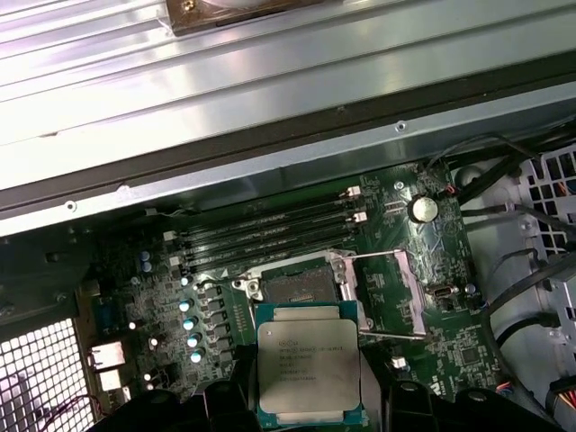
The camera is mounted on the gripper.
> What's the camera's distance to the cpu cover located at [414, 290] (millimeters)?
About 287 mm.
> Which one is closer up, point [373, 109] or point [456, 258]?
Point [373, 109].
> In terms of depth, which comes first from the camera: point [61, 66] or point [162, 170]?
Point [162, 170].
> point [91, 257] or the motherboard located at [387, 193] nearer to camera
Point [91, 257].
